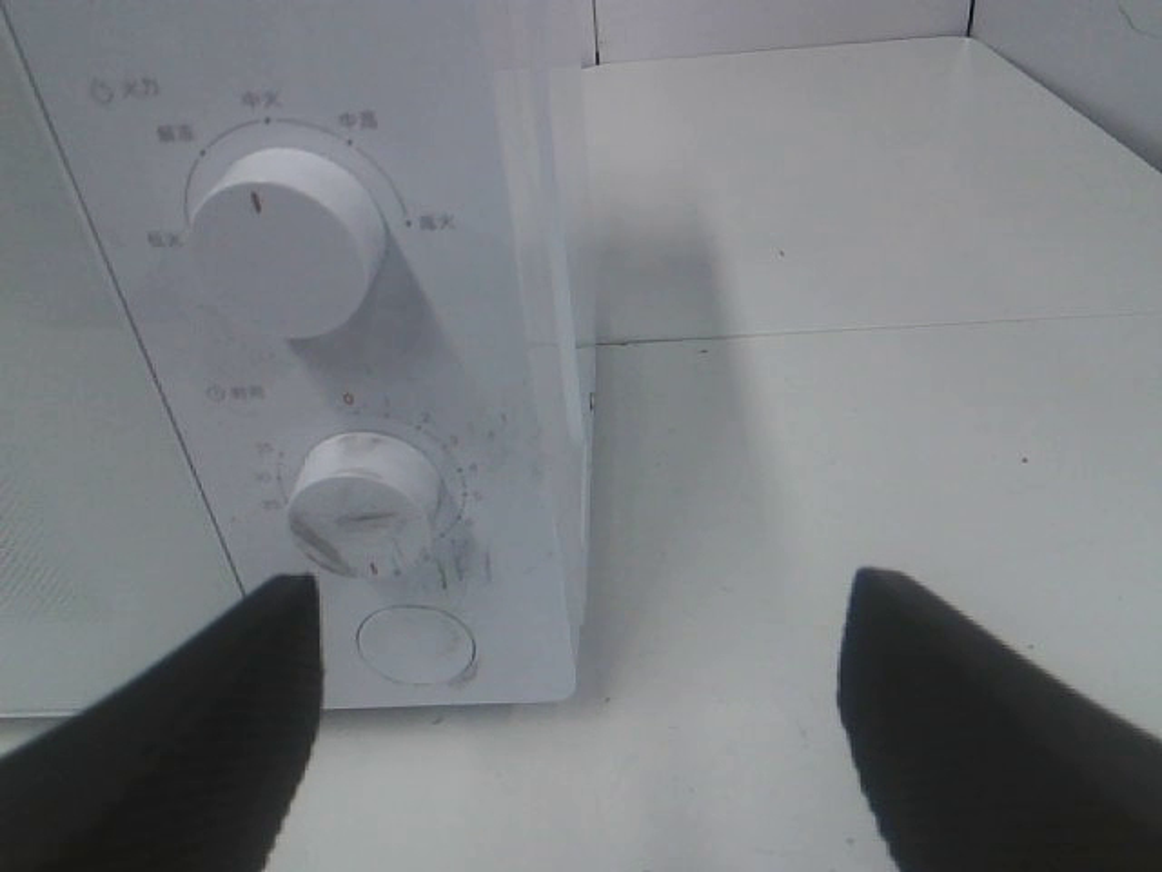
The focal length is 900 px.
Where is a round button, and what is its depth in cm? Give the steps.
Pixel: (287, 235)
Endpoints: (225, 315), (349, 173)
Apparent size = √((349 − 225)² + (315 − 173)²) = 189 px
Real size ≈ 4.0 cm
Distance from the camera = focal length × real size / apparent size = 900 × 4.0 / 189 = 19.0 cm
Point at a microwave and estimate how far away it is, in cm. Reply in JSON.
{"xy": [296, 295], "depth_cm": 19.1}
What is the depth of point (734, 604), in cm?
34.0
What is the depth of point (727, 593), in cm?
34.4
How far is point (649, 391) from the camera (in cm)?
46.2
